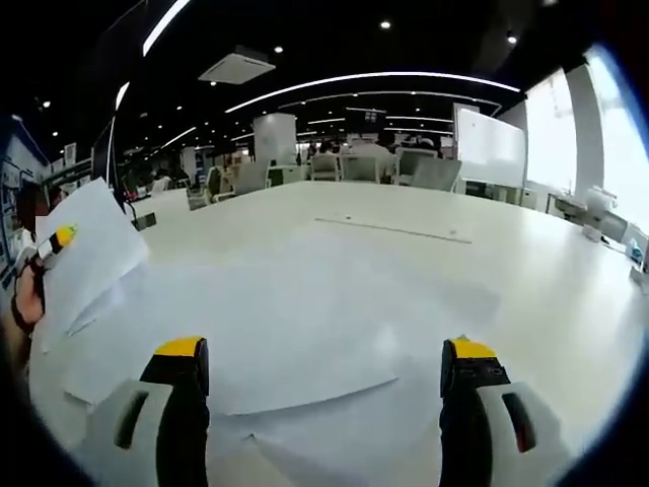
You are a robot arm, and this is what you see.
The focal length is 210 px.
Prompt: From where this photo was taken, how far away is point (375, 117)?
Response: ~259.1 centimeters

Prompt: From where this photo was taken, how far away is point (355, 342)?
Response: ~14.1 centimeters

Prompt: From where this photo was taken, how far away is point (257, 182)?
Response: ~229.3 centimeters

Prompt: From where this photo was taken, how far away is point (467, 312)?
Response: ~15.3 centimeters

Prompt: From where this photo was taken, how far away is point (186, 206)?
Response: ~173.5 centimeters

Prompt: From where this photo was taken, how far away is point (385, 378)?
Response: ~10.9 centimeters

